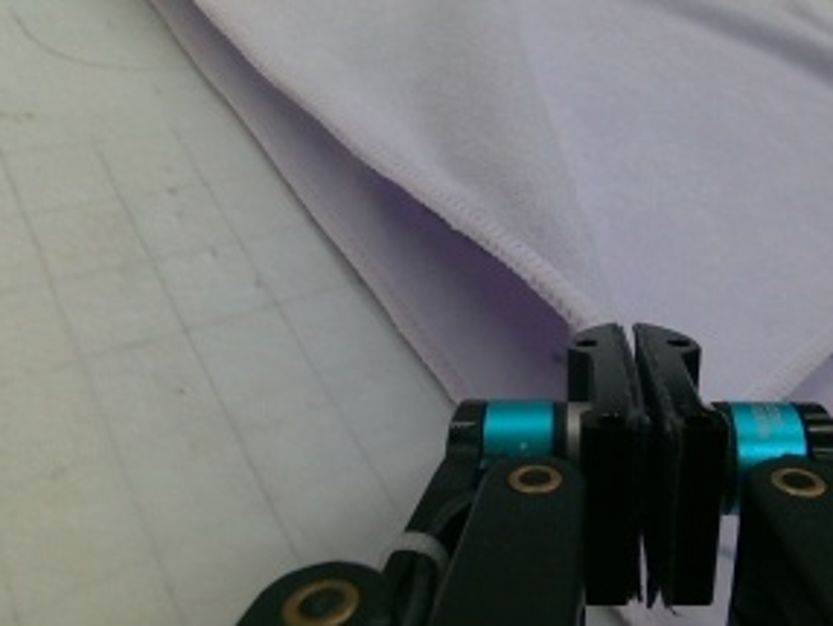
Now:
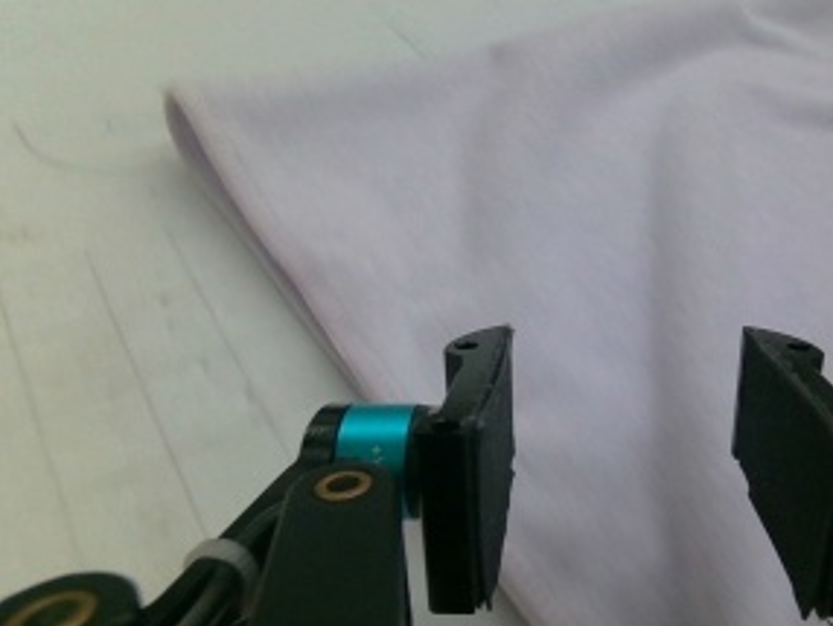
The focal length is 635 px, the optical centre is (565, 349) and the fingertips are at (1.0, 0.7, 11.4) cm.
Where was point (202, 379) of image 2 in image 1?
[212, 264]
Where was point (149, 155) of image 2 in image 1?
[152, 57]
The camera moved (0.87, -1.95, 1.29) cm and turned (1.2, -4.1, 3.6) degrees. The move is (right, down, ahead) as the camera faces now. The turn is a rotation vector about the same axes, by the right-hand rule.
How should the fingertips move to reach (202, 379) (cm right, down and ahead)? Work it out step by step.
Same point in image 1: (212, 264)
Lens distortion: small
Without the rotation = (212, 264) rotated by (-1.2, 4.1, -3.6) degrees = (266, 300)
Parallax in y = 300 - 379 = -79 px
Pixels from centre = 300 - 349 = -49 px
Depth = (focal length × move down - pixels from centre × move ahead) / parallax = (635 × (-1.95) - (-49) × 1.29) / (-79) = (-1238.25 - (-63.21)) / (-79) = -1175.04 / (-79) = 14.9 cm
Right of the camera = (x - centre x) × depth / focal length = (202 - 565) × 14.9 / 635 = -8.5 cm
Down from the camera = (y - centre y) × depth / focal length = (379 - 349) × 14.9 / 635 = 0.7 cm
From the fingertips = (right, down, depth) - fingertips = (-8.5, 0.7, 14.9) - (1.0, 0.7, 11.4) = (-9.5, 0.0, 3.5) cm
Between the fingers? no
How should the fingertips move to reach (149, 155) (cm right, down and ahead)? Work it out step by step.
Same point in image 1: (152, 57)
Lens distortion: small
Without the rotation = (152, 57) rotated by (-1.2, 4.1, -3.6) degrees = (201, 109)
Parallax in x = 201 - 149 = 52 px
Pixels from centre = 201 - 565 = -364 px
Depth = (focal length × move right - pixels from centre × move ahead) / parallax = (635 × 0.87 - (-364) × 1.29) / 52 = (552.45 - (-469.56)) / 52 = 1022.01 / 52 = 19.7 cm
Right of the camera ≈ -13.1 cm
Down from the camera ≈ -6.1 cm
From the fingertips = (right, down, depth) - fingertips = (-13.1, -6.1, 19.7) - (1.0, 0.7, 11.4) = (-14.1, -6.8, 8.3) cm
Between the fingers? no
